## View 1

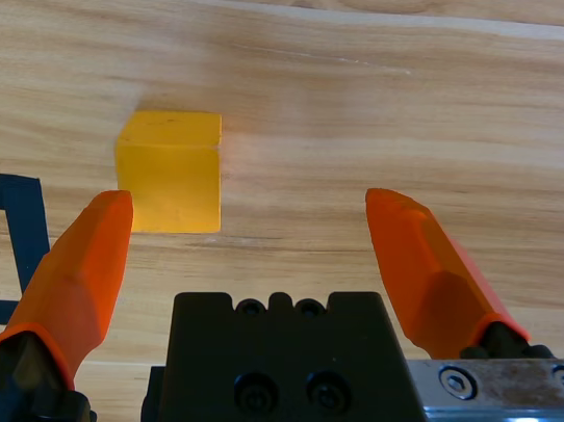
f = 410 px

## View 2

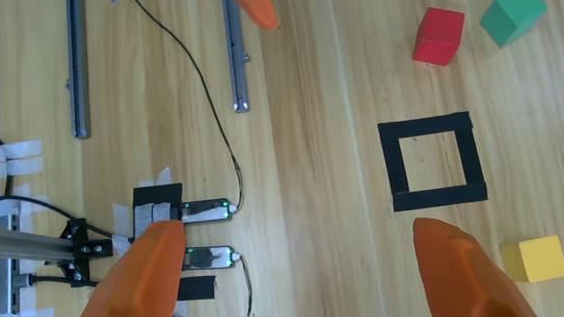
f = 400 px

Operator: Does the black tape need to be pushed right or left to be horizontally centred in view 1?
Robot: right
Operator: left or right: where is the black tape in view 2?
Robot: right
